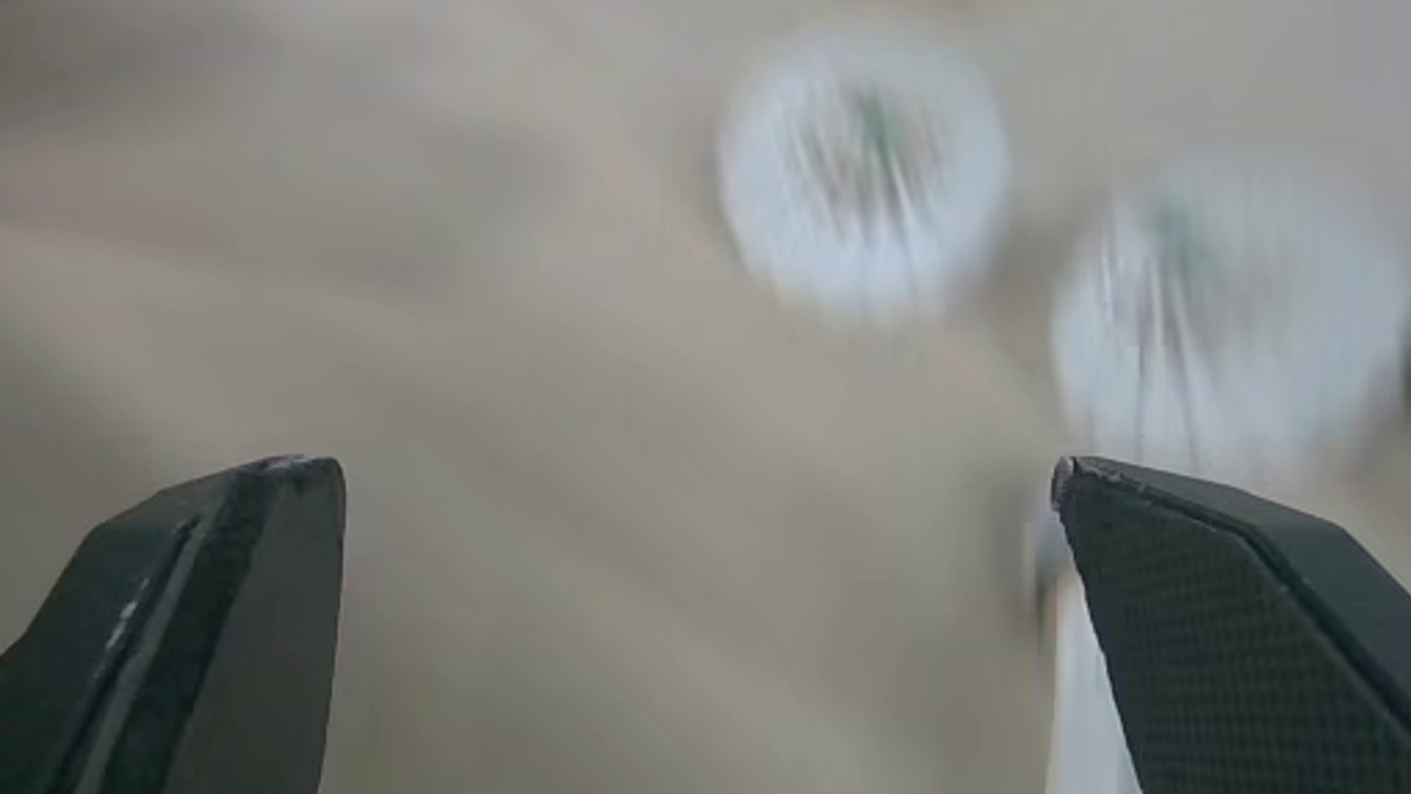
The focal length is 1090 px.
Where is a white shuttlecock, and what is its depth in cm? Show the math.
Position in the image: (864, 153)
Opposite edges: (720, 172), (1008, 172)
Apparent span = 1008 - 720 = 288 px
Real span ≈ 6.9 cm
Depth = focal length * real span / apparent span = 1090 * 6.9 / 288 = 26.1 cm
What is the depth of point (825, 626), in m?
0.171
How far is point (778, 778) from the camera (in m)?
0.153
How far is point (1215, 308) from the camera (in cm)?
22.4
